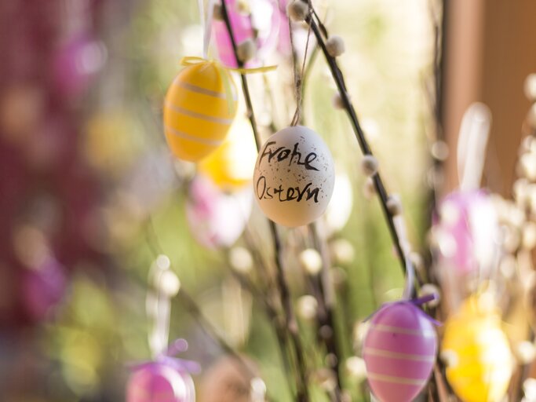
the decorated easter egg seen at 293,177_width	1.7 inches
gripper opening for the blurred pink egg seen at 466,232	2.0 inches
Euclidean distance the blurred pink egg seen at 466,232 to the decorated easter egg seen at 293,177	10.9 inches
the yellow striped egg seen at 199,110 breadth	1.6 inches
